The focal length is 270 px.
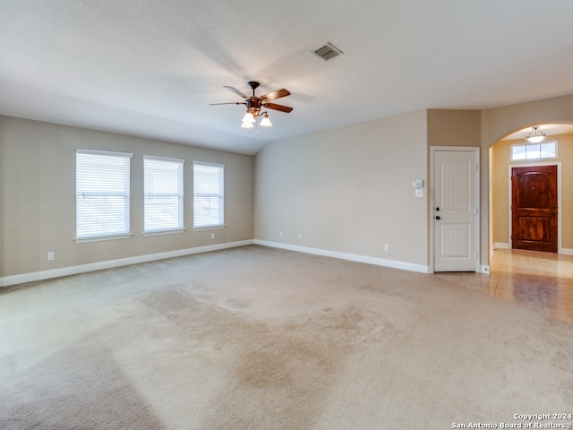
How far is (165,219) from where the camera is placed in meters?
5.99

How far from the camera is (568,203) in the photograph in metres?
5.98

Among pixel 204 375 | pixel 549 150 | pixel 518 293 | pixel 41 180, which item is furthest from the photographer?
pixel 549 150

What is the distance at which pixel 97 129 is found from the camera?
492 cm

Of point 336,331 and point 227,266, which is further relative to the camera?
point 227,266

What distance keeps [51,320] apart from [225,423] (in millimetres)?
2596

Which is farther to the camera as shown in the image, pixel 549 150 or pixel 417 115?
pixel 549 150

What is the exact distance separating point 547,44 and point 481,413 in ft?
11.2

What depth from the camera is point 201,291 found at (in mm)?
3838

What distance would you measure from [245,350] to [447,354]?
1.72m

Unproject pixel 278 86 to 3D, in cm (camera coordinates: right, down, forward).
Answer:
(-10, -175, 363)

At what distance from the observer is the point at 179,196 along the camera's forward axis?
622 cm

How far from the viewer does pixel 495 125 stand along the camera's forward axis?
14.7 feet

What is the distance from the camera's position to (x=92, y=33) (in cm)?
244

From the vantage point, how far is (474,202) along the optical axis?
4.64 metres

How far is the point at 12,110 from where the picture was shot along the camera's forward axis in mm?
3980

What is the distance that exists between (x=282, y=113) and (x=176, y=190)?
3.09 m

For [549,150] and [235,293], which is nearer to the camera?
[235,293]

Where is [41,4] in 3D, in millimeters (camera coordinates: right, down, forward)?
(-1900, -1636, 2068)

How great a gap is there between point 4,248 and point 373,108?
6320 mm

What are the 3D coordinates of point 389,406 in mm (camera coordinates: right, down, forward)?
(649, 1211, 1688)

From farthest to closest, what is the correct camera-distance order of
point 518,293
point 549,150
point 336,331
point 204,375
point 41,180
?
point 549,150 > point 41,180 > point 518,293 > point 336,331 > point 204,375

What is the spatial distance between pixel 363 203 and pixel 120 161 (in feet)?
16.2
